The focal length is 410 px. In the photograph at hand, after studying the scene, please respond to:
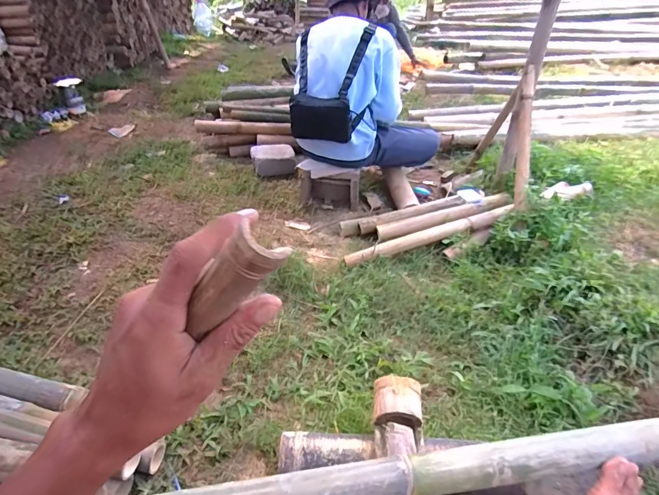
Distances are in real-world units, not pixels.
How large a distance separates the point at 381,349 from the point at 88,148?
6.857ft

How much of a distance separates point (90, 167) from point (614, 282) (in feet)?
7.469

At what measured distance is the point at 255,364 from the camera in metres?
1.045

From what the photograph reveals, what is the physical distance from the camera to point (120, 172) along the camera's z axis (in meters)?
2.071

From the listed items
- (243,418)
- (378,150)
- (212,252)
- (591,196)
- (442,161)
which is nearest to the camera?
(212,252)

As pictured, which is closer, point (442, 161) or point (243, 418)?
point (243, 418)

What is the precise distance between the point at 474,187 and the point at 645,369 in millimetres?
947

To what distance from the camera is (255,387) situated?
3.262ft

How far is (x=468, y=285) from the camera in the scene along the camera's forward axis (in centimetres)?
126.2

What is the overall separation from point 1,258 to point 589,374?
71.67 inches

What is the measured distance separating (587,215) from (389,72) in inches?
34.99

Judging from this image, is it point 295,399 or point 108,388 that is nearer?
point 108,388

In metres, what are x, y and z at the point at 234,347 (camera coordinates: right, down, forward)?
(-0.060, 0.064, 0.258)

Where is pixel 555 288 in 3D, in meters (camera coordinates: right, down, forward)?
(0.628, 0.114, 1.131)

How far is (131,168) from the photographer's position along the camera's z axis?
6.894 feet

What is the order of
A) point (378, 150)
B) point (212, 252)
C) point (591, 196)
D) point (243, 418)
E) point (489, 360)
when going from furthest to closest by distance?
point (378, 150), point (591, 196), point (489, 360), point (243, 418), point (212, 252)

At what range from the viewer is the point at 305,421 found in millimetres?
899

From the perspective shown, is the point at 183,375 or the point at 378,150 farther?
the point at 378,150

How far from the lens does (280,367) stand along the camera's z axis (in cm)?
104.7

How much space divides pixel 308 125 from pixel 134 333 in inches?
57.81

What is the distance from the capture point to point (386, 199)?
1800 millimetres

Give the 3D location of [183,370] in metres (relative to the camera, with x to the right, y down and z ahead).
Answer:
(-0.090, 0.076, 0.251)

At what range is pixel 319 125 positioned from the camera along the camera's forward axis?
5.233 feet
